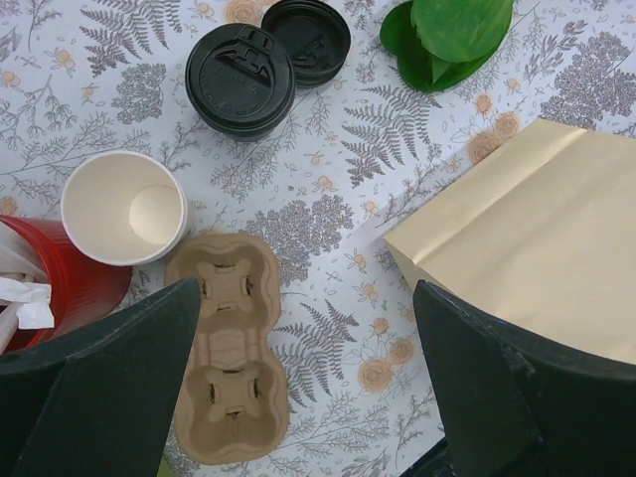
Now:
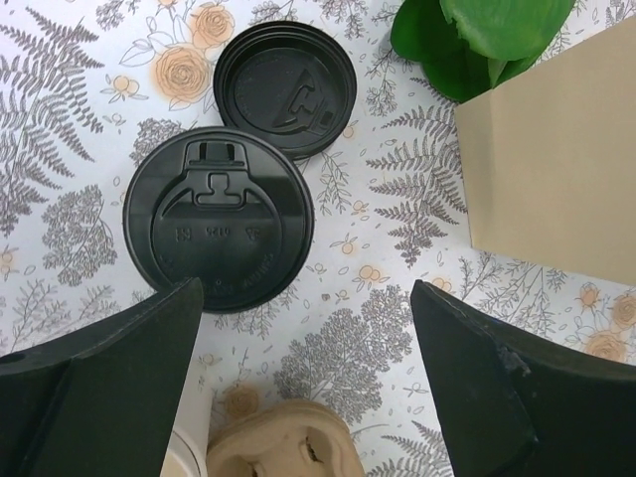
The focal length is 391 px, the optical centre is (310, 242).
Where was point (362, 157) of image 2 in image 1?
[342, 104]
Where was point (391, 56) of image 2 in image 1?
[379, 47]
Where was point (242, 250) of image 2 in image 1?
[252, 91]
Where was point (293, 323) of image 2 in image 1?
[263, 199]
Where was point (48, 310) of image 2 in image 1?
[102, 134]
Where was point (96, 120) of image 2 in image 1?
[179, 25]
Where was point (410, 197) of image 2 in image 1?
[367, 141]
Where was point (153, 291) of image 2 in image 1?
[176, 145]
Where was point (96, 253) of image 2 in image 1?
[148, 108]
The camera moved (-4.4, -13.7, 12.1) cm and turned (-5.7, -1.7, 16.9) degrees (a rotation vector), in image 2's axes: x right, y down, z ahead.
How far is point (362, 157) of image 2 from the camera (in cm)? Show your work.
In image 1: (342, 104)
Lens distortion: small
Corrected for the turn = (342, 104) rotated by (5.7, 1.7, -16.9) degrees = (306, 54)
Parallax in y = 54 − 157 = -103 px
Pixels from centre = 54 − 242 = -188 px
Depth = (focal length × move down − pixels from centre × move ahead) / parallax = (391 × (-13.7) − (-188) × 12.1) / (-103) = (-5356.7 − (-2274.8)) / (-103) = -3081.9 / (-103) = 29.9 cm
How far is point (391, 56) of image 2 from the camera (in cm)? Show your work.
In image 1: (379, 47)
Lens distortion: small
Corrected for the turn = (379, 47) rotated by (5.7, 1.7, -16.9) degrees = (326, -19)
Parallax in y = -19 − 56 = -75 px
Pixels from centre = -19 − 242 = -261 px
Depth = (focal length × move down − pixels from centre × move ahead) / parallax = (391 × (-13.7) − (-261) × 12.1) / (-75) = (-5356.7 − (-3158.1)) / (-75) = -2198.6 / (-75) = 29.3 cm
